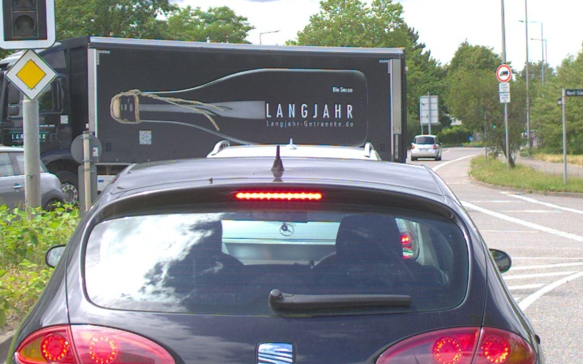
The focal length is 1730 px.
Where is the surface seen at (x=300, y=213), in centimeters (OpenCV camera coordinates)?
(3, 10, 523)

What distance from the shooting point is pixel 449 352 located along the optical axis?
486cm

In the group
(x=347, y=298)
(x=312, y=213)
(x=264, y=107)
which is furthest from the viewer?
(x=264, y=107)

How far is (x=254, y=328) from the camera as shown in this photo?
497 cm

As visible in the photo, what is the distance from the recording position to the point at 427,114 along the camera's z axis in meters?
37.1

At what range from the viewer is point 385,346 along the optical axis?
15.7 ft

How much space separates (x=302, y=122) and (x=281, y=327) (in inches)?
1210

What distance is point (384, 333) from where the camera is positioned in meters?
4.91

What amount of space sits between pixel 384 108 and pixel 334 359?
31834 mm

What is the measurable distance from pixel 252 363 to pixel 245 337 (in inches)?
7.6

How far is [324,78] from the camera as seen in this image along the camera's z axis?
35788 millimetres

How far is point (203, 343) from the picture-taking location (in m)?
4.79

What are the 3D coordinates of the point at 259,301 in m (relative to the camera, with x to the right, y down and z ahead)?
(-0.10, 0.37, 5.42)

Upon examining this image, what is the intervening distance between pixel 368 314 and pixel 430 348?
21 centimetres

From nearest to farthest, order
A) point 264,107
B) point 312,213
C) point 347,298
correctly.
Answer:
point 312,213, point 347,298, point 264,107

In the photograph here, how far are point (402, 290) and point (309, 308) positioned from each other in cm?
29

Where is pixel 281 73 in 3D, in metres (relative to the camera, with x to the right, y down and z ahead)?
(-0.19, -2.21, 35.30)

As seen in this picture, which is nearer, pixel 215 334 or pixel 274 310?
pixel 215 334

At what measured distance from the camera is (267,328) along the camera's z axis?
492 centimetres

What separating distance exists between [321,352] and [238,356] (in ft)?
0.75

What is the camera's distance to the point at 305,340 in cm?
489

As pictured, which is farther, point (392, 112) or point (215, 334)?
point (392, 112)

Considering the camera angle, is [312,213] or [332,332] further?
[312,213]
